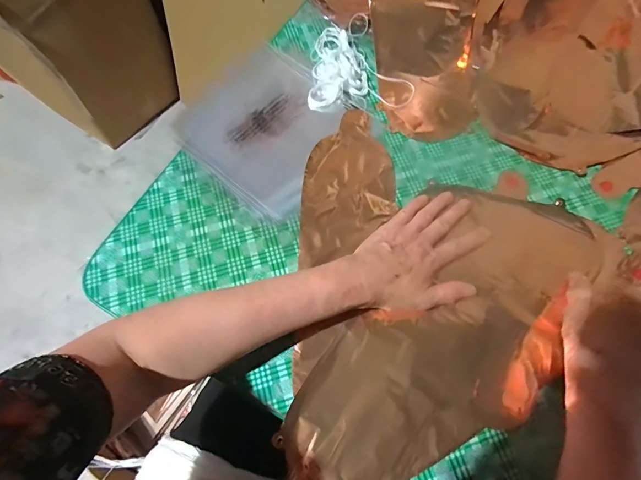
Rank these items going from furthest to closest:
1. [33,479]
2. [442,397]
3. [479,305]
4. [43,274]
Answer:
[43,274] → [479,305] → [442,397] → [33,479]

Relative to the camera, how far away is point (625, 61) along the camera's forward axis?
0.474 meters

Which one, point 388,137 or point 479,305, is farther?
point 388,137

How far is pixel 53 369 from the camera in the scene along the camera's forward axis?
239 mm

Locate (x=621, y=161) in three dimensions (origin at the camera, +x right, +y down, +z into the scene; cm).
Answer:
(39.0, -10.2, 46.4)

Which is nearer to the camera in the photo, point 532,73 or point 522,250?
point 522,250

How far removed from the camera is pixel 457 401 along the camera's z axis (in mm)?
354

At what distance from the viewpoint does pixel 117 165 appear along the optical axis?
1293 millimetres

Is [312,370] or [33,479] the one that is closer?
[33,479]

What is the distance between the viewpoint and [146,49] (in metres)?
1.246

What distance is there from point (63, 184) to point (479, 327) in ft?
4.622

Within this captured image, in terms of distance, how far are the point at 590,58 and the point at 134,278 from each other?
65.6cm

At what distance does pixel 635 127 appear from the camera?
47.2 centimetres

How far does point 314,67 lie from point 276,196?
0.218m

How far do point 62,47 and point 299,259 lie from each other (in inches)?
41.59

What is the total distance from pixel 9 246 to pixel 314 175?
1.241m

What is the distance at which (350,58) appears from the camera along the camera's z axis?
525mm

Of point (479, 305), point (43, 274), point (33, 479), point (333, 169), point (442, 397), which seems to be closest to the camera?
point (33, 479)

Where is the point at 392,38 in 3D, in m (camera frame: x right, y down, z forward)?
(0.108, -0.304, 0.540)

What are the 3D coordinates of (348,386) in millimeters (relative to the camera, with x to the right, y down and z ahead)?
(28, 149, 365)

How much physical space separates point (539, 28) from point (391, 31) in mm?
210

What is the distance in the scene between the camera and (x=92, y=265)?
411 mm

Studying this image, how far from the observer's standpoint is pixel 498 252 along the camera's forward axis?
416 millimetres
